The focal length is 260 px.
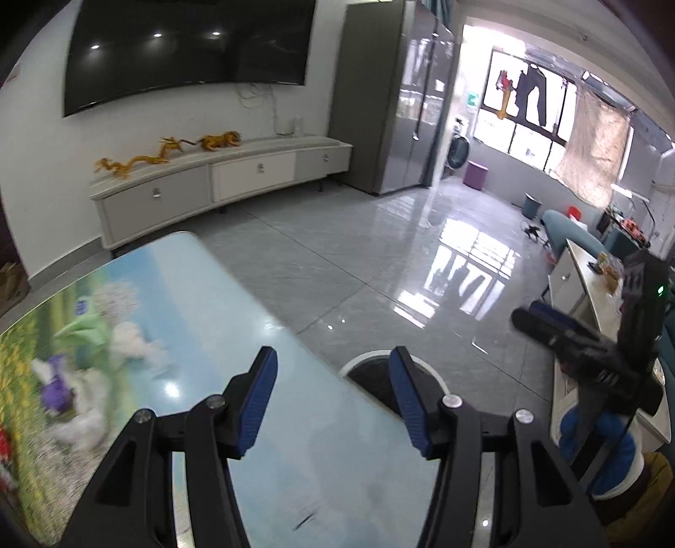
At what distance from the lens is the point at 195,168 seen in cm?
105.0

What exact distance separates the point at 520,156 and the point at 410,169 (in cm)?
229.7

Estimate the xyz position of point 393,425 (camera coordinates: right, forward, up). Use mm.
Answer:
(59, 226, -141)

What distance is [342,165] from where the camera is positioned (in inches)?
75.49

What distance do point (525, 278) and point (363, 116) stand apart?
1690 millimetres

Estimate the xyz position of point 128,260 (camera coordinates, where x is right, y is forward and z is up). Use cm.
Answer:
(-36.1, 34.7, 4.2)

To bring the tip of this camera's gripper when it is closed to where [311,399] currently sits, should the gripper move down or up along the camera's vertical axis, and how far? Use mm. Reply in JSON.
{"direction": "down", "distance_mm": 80}

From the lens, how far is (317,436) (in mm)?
210

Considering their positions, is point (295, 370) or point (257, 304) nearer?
point (295, 370)

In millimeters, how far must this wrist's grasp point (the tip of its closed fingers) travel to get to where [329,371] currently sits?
149

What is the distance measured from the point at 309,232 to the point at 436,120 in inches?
72.45

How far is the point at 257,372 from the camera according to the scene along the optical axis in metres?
0.092

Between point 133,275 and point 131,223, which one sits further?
point 131,223

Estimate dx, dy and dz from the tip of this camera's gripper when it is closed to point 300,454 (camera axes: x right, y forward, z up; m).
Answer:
(-0.030, 0.063, -0.118)

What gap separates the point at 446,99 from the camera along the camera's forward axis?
1932mm

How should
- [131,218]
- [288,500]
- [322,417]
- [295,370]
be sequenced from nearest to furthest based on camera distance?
[288,500], [322,417], [295,370], [131,218]

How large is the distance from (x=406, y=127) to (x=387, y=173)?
1.395 ft

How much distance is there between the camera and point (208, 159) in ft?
3.567

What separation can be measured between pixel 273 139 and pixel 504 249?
192.8 centimetres

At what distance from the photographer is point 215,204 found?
127.2 centimetres

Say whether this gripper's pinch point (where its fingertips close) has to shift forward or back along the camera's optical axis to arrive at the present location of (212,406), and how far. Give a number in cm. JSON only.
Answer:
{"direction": "back", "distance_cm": 6.0}

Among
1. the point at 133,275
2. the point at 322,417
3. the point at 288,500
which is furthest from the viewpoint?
the point at 133,275

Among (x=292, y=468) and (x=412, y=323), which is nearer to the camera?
(x=292, y=468)

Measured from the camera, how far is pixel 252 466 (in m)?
0.177

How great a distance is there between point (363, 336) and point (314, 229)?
2.475 ft

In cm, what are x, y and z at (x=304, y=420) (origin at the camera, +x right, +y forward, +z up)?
(-2.8, 22.1, -12.9)

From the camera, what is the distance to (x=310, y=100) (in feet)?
5.376
